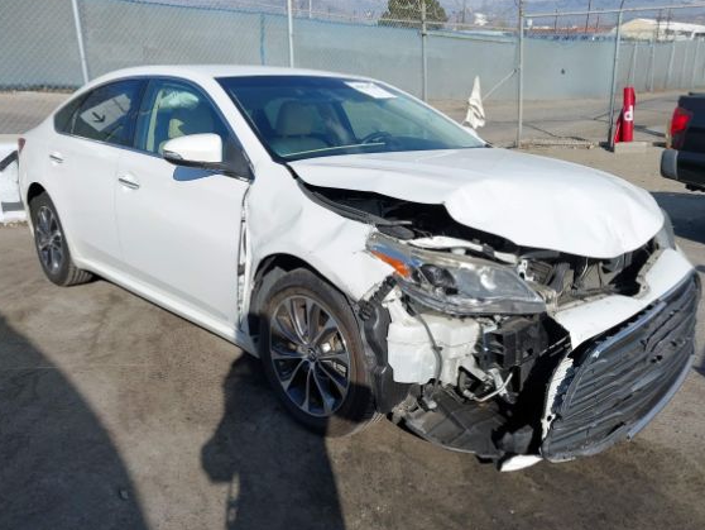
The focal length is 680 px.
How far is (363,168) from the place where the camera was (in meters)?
3.21

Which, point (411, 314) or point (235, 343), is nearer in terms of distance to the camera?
point (411, 314)

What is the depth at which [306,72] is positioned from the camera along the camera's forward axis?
4.47 metres

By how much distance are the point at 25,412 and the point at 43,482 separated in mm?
704

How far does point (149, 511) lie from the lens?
285 centimetres

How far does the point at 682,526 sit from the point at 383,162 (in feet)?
6.87

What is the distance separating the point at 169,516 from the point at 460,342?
55.1 inches

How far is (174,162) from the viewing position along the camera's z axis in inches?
138

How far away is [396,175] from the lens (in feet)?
10.0

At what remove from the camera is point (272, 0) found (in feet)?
39.2

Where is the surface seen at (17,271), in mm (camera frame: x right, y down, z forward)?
(-2949, 56, 6038)

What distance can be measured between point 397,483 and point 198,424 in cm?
111

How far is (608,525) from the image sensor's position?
2725 millimetres

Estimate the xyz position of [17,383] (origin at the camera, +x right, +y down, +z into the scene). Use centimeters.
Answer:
(-193, 68, 394)

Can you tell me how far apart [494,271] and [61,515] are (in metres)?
2.06

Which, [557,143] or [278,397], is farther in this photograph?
[557,143]

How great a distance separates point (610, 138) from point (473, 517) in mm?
12194

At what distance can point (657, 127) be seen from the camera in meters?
17.1

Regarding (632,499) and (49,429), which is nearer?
(632,499)

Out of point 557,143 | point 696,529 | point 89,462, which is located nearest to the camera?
point 696,529

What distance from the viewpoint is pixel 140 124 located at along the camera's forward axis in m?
4.25

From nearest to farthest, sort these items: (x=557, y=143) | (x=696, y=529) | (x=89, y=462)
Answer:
(x=696, y=529) → (x=89, y=462) → (x=557, y=143)

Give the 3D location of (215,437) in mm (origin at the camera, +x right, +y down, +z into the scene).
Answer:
(-681, 854, 3377)
